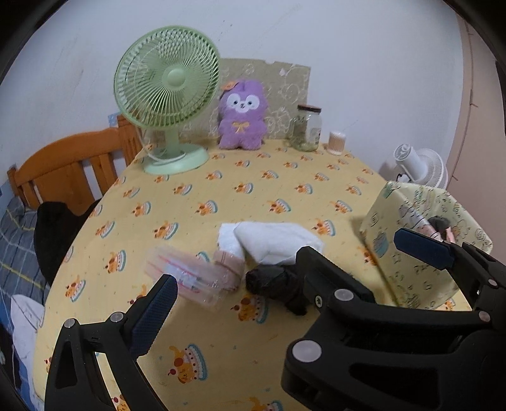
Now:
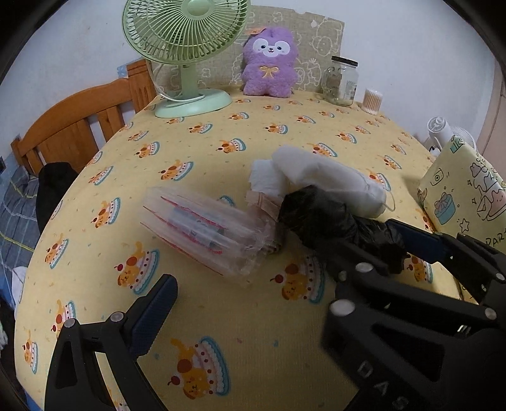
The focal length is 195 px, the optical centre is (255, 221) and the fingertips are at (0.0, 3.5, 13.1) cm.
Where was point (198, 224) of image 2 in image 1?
[183, 274]
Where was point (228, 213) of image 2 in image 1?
[203, 267]
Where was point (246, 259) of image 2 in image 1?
[215, 296]
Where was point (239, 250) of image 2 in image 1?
[210, 290]
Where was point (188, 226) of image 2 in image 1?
[177, 276]
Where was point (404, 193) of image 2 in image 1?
[348, 234]
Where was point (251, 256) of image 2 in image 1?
[217, 294]
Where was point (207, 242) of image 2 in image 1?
[190, 286]
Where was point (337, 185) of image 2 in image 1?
[277, 254]
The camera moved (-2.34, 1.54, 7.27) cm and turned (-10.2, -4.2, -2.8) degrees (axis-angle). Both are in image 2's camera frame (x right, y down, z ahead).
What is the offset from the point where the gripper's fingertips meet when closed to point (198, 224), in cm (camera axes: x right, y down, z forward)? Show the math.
In image 1: (183, 274)
Lens distortion: too large to triangulate
Estimated depth ≈ 12.0 cm
Right of the camera = (x − centre x) × depth ÷ focal length = (198 − 255) × 12.0 ÷ 195 = -3.5 cm
Down from the camera = (y − centre y) × depth ÷ focal length = (224 − 221) × 12.0 ÷ 195 = 0.2 cm
Offset = (right, down, depth) − fingertips = (-3.5, 0.2, 12.0) − (0.0, 3.5, 13.1) = (-3.5, -3.3, -1.1) cm
Between the fingers? no
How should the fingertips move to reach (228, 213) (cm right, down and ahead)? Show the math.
In image 1: (203, 267)
Lens distortion: too large to triangulate
Estimated depth ≈ 13.0 cm
Right of the camera = (x − centre x) × depth ÷ focal length = (228 − 255) × 13.0 ÷ 195 = -1.8 cm
Down from the camera = (y − centre y) × depth ÷ focal length = (213 − 221) × 13.0 ÷ 195 = -0.5 cm
Offset = (right, down, depth) − fingertips = (-1.8, -0.5, 13.0) − (0.0, 3.5, 13.1) = (-1.8, -4.0, -0.1) cm
Between the fingers? no
